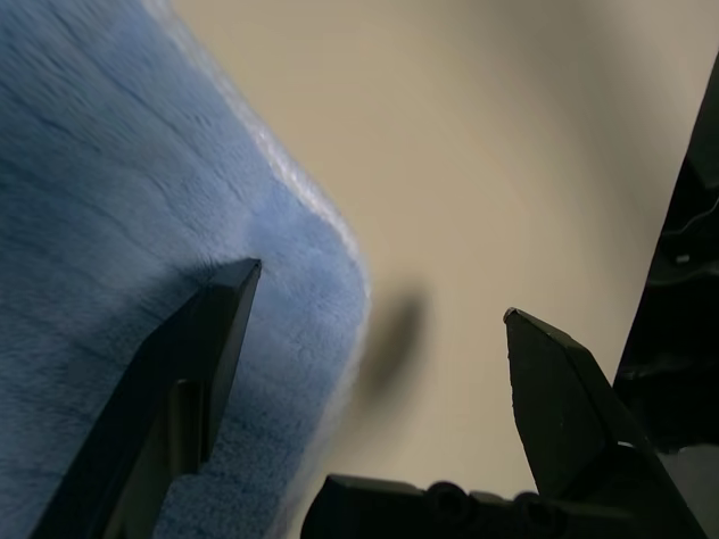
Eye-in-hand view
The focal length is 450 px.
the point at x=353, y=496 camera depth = 5.8 cm.
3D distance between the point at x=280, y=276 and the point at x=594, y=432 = 8.5 cm.
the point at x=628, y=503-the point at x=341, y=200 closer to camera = The point at x=628, y=503.
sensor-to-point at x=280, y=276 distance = 12.9 cm.
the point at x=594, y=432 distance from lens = 8.4 cm.
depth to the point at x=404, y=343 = 15.3 cm.
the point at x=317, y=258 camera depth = 13.4 cm.
